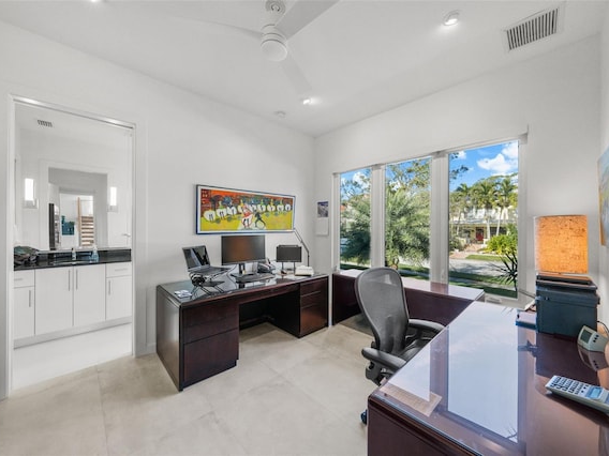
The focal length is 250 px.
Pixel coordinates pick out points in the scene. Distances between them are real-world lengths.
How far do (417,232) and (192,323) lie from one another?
266cm

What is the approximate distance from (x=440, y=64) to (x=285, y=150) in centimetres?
222

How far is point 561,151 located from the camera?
2.07 metres

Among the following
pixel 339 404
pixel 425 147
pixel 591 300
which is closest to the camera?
pixel 591 300

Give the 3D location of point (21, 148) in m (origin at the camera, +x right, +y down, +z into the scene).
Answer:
(-3.65, -1.03, 3.37)

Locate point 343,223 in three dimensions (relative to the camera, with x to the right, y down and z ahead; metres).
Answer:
(0.63, -0.08, 3.98)

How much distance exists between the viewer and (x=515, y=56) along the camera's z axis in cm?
219

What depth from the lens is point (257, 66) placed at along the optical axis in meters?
2.47

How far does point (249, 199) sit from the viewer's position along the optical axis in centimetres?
343

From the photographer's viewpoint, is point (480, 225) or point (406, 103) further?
point (406, 103)

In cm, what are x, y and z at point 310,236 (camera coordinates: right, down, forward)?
(11, 14, 419)

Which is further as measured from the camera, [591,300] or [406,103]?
[406,103]

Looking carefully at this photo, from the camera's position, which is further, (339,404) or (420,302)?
(420,302)

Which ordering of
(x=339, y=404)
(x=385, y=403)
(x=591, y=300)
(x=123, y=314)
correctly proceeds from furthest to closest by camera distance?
(x=123, y=314) → (x=339, y=404) → (x=591, y=300) → (x=385, y=403)

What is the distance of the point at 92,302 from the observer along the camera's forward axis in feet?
10.5

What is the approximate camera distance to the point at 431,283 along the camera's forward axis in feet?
8.90

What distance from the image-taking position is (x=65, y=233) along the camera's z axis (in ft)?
12.2

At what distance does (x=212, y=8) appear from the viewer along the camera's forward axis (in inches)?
69.7

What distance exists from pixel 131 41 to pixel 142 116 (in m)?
0.67

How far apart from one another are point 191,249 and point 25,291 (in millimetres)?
1949

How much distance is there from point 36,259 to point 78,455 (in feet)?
8.33

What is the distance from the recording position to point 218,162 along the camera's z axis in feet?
10.4

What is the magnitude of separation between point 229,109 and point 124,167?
7.10 ft
